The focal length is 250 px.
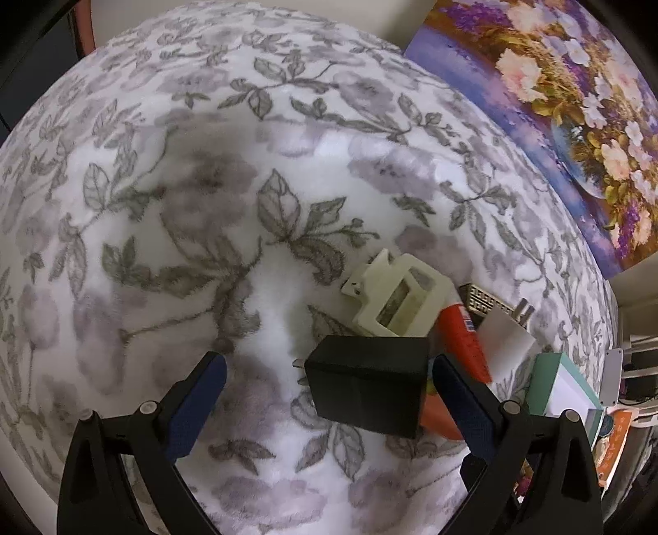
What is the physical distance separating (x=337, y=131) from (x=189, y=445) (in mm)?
194

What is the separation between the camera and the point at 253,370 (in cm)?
12.4

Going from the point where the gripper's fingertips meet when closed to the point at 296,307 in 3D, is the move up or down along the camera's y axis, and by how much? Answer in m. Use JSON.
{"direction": "up", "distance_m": 0.022}

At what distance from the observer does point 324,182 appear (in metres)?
0.158

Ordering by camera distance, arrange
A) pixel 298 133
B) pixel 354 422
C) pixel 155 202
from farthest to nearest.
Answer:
pixel 298 133, pixel 155 202, pixel 354 422

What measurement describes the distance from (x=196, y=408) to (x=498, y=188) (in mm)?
284

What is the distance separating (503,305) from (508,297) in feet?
0.106

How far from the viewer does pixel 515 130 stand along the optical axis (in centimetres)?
24.6

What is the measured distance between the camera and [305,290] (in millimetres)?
140

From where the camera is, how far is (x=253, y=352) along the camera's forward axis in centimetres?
12.6

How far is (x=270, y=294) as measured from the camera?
0.134 m

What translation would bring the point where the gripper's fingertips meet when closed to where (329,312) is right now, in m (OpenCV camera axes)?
(0.001, -0.018, 0.010)

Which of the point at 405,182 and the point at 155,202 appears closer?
the point at 155,202

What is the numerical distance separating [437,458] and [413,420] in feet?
0.311

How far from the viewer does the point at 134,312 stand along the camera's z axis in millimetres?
112

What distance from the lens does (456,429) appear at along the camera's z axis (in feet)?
0.395

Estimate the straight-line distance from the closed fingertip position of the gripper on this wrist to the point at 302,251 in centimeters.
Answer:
5.6

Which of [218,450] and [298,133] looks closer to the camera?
[218,450]

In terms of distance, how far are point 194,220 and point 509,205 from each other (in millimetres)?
278

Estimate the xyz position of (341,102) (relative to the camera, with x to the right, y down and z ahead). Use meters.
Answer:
(0.012, -0.160, 0.183)

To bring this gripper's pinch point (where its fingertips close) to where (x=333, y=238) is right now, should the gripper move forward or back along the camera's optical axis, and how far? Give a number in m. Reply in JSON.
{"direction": "forward", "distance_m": 0.020}

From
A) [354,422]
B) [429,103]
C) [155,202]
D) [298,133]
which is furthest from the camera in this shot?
[429,103]

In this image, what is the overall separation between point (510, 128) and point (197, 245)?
0.422 metres

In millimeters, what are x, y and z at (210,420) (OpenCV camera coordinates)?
(-63, 74, 111)

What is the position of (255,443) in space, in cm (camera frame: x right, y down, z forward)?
(-4.0, 8.8, 11.5)

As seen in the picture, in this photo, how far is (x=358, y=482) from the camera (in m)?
0.121

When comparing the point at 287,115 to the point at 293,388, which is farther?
the point at 287,115
